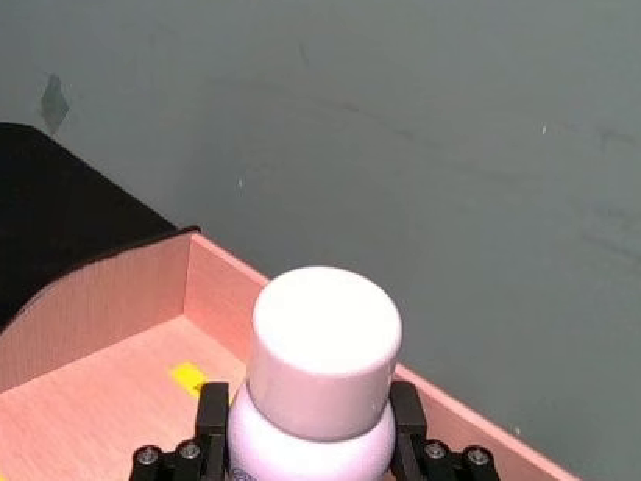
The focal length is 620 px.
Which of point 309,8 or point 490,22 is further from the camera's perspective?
point 309,8

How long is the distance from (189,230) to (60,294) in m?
0.078

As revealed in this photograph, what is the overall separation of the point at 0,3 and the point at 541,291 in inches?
29.12

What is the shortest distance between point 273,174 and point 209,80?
0.106 meters

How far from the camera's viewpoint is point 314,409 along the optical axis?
13.1cm

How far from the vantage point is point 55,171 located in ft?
2.187

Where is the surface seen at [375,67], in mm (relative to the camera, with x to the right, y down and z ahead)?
(37, -119, 420)

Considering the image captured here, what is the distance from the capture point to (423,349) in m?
0.458

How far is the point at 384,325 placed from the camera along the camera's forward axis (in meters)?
0.136

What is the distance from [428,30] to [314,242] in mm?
192

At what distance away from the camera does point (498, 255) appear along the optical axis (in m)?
0.399

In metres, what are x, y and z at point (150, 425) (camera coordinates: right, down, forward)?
(-0.077, 0.084, 0.278)

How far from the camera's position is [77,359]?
0.303 m

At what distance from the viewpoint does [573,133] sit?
34.9 centimetres

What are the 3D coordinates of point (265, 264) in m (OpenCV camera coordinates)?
(-0.049, 0.021, 0.547)

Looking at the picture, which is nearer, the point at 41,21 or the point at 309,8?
the point at 309,8

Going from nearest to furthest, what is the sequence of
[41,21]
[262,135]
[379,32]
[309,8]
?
[379,32]
[309,8]
[262,135]
[41,21]

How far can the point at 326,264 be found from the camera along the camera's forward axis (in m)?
0.500

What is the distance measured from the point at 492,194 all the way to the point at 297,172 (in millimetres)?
165

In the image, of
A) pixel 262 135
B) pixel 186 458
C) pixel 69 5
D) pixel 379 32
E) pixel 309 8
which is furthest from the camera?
pixel 69 5

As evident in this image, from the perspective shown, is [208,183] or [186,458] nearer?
[186,458]

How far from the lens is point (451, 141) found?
1.307 ft

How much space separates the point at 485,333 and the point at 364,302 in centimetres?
30.1
